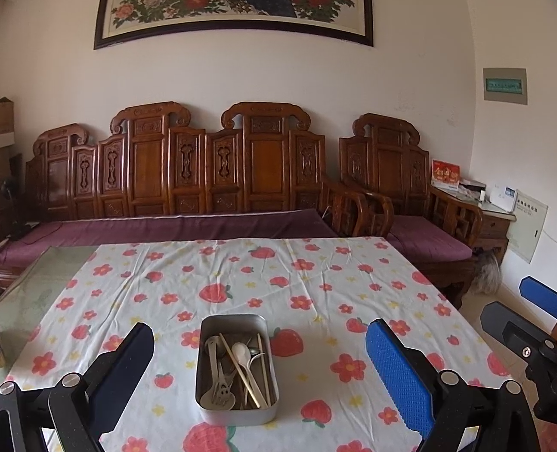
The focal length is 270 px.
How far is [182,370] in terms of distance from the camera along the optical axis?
398 mm

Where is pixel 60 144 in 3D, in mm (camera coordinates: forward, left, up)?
(1262, 1436, 592)

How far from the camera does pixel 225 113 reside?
1.42 metres

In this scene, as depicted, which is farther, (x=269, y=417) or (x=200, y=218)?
(x=200, y=218)

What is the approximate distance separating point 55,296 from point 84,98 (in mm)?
1425

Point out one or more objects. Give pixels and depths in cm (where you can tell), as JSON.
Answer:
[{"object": "rectangular metal tin", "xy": [235, 408]}, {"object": "flowered tablecloth", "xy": [304, 275], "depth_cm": 72.7}, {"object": "carved wooden sofa", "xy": [184, 172], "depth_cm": 144.8}]

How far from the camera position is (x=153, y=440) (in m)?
0.26

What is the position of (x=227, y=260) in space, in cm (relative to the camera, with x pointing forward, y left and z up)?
(77.6, 15.1, -10.3)

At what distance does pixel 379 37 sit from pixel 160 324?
200.1cm

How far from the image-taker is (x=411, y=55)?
143.8 centimetres

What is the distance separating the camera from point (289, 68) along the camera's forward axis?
1.42m

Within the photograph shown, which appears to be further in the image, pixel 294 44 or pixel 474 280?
pixel 474 280

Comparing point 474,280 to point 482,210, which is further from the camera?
point 474,280

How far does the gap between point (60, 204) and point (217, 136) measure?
1161 mm

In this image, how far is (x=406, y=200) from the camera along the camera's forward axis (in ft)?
5.43

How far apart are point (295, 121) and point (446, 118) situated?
121.8cm

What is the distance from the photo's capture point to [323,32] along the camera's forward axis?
1.33m

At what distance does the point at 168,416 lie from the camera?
30.6 cm
